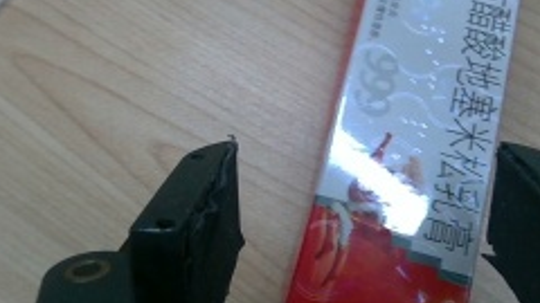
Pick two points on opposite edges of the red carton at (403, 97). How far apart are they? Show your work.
Physical size ≈ 4.0 cm
Edge pixels: (340, 85), (499, 117)
Size in the image = sqrt((499 - 340)^2 + (117 - 85)^2) = 162 px
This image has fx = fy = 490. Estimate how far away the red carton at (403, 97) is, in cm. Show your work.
Depth = focal length * physical size / size in the image = 490 * 4.0 / 162 = 12.1 cm
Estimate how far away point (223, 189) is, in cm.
8.4
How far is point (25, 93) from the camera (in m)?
0.140
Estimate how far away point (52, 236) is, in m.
0.130
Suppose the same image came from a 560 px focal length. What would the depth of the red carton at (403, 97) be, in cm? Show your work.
Depth = focal length * physical size / size in the image = 560 * 4.0 / 162 = 13.8 cm
